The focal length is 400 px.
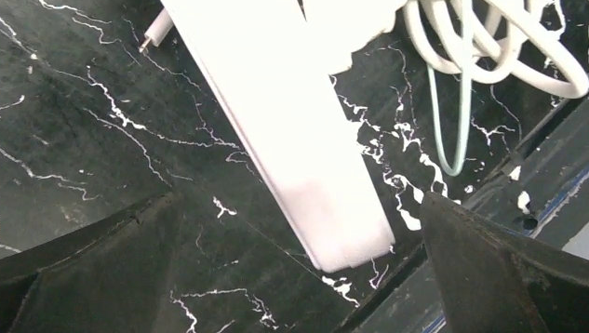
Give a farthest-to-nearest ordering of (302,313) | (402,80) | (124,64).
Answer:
1. (302,313)
2. (402,80)
3. (124,64)

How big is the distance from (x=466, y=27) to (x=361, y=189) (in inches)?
4.55

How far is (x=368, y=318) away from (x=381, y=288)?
0.028 meters

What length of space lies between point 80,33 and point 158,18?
30 mm

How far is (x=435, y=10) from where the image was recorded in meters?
0.185

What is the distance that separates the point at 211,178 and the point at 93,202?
0.054m

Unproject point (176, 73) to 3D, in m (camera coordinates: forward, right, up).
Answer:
(0.176, -0.052, 0.041)

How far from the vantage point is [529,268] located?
78mm

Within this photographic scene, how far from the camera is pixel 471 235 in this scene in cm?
10.3

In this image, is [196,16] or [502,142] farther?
[502,142]

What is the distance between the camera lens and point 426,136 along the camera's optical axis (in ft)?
0.794

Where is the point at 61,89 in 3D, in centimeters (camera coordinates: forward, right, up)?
(16.3, -9.4, 3.1)

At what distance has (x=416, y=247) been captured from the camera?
0.919ft

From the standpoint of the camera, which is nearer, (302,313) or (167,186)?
(167,186)

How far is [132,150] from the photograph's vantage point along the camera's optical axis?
18.3 centimetres

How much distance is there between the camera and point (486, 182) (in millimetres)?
281

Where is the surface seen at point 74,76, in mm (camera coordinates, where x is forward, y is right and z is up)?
(163, -89, 36)

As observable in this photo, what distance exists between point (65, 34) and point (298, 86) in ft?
0.355

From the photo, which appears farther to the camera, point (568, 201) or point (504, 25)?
point (568, 201)

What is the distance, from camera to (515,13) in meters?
0.178

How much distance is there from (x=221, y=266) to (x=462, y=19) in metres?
0.180

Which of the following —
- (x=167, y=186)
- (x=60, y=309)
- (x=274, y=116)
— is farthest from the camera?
(x=167, y=186)

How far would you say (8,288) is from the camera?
0.066 m
